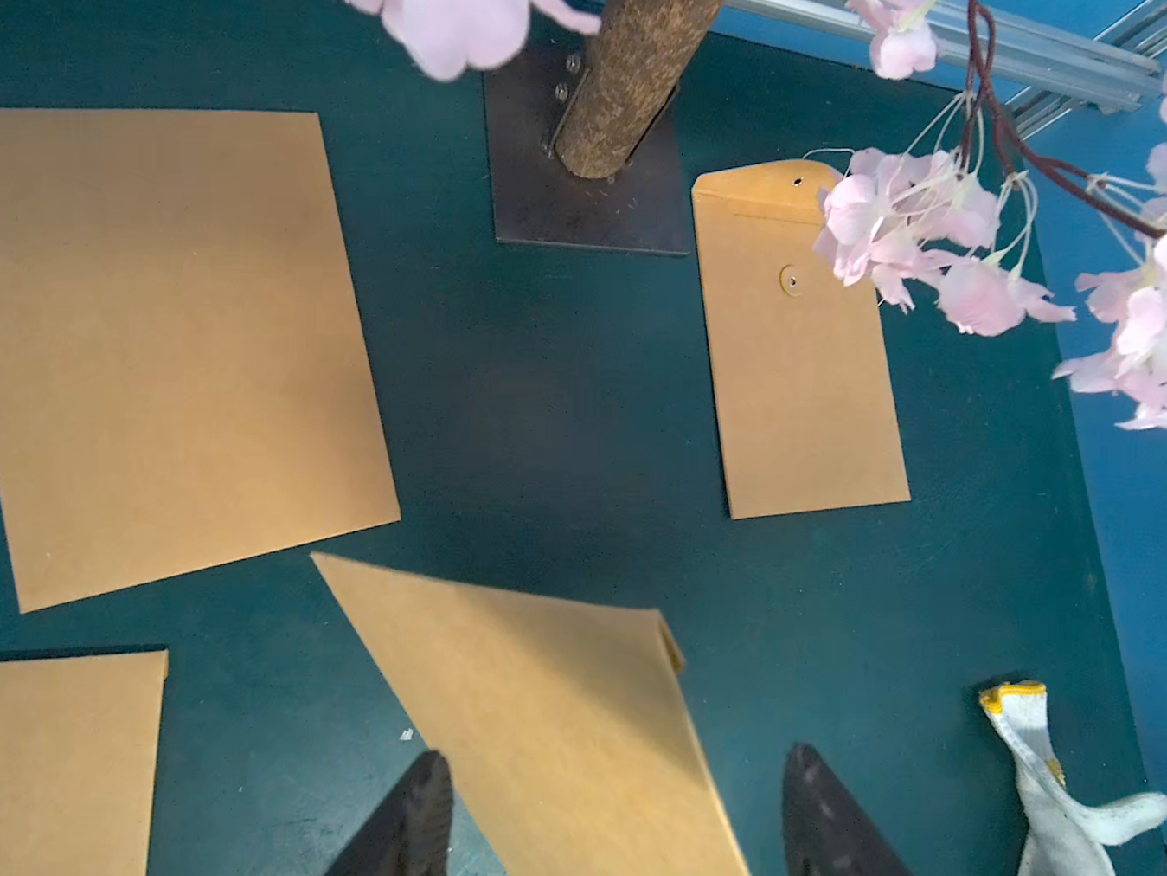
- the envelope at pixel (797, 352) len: 252 millimeters
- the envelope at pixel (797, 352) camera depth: 453 millimeters
